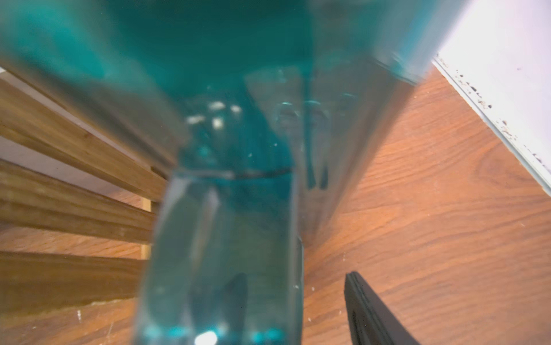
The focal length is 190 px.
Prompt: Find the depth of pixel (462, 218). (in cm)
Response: 16.8 cm or so.

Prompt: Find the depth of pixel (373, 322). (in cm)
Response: 6.4 cm or so.

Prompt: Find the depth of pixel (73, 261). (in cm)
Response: 10.4 cm or so.

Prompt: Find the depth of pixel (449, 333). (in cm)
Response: 13.8 cm or so.

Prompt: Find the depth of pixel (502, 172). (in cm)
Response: 18.0 cm or so.

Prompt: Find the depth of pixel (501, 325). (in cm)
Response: 13.6 cm or so.

